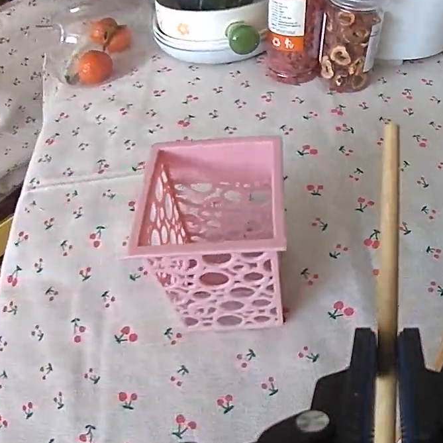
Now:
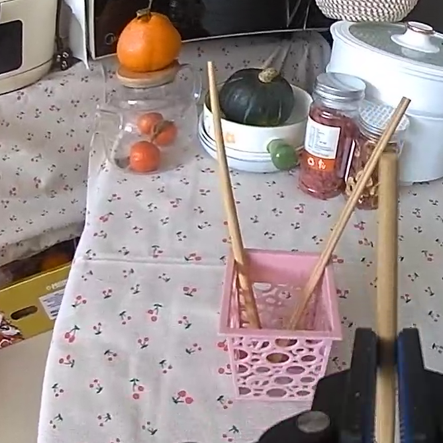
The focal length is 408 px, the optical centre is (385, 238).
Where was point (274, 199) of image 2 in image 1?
[237, 90]
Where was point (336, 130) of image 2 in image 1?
[301, 2]
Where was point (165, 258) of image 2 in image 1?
[111, 172]
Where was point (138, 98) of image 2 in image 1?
[80, 5]
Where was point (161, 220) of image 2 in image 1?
[109, 131]
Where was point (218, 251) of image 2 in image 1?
hidden
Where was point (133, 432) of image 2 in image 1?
[75, 383]
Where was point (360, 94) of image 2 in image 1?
out of view
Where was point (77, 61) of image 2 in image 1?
out of view
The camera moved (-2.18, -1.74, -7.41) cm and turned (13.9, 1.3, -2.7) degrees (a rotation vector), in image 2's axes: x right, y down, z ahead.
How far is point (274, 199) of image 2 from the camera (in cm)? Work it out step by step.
Match in image 1: (237, 90)
Lens distortion: too large to triangulate
Depth by eye ≈ 48.0 cm
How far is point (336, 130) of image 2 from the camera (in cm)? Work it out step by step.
Match in image 1: (301, 2)
Lens distortion: too large to triangulate
Depth by eye ≈ 44.3 cm
